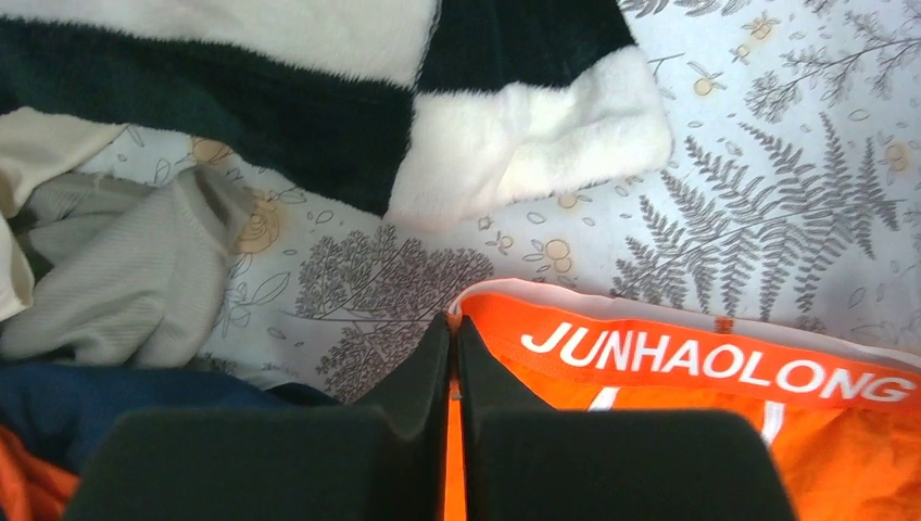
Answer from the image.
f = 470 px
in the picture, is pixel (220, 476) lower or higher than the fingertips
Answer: Lower
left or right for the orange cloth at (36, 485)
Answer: Left
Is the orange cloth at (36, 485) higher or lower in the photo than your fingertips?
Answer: Lower
